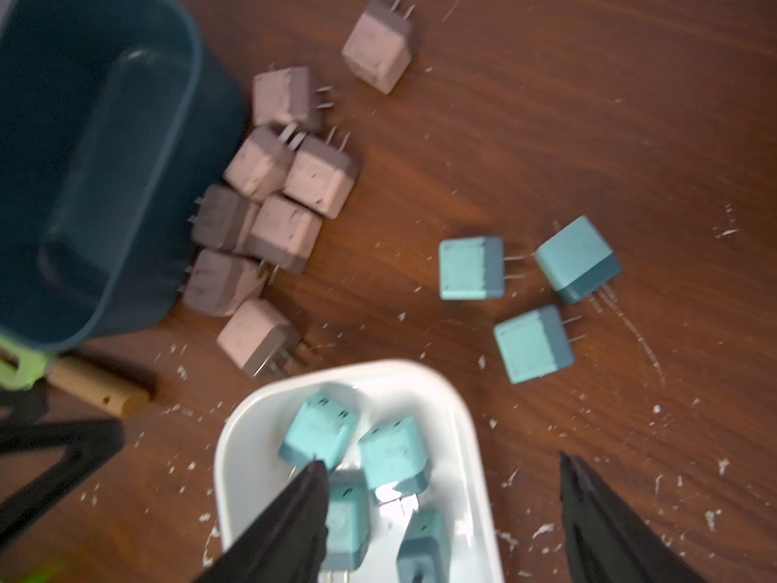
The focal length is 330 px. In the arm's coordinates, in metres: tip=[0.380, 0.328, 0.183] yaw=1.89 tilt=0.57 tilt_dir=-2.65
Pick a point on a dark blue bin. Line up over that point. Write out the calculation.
Dark blue bin: pixel (195, 77)
Where the gripper would land: (445, 402)
Error right in the picture ~ -0.166 m
Error up in the picture ~ 0.196 m
Picture right, in the arm's axes = (cos(yaw), sin(yaw)) = (cos(1.89), sin(1.89)) = (-0.314, 0.949)
Picture up, in the arm's axes = (-sin(yaw), cos(yaw)) = (-0.949, -0.314)
Move = error right * picture right + error up * picture up = -0.166 * (-0.314, 0.949) + 0.196 * (-0.949, -0.314) = (-0.134, -0.219) m
Target = tip + move = (0.380, 0.328) + (-0.134, -0.219) = (0.246, 0.109) m
Distance to move = sqrt((-0.134)**2 + (-0.219)**2) = 0.257 m
Lined up already (within 0.02 m)? 0.257 >= 0.02, so no
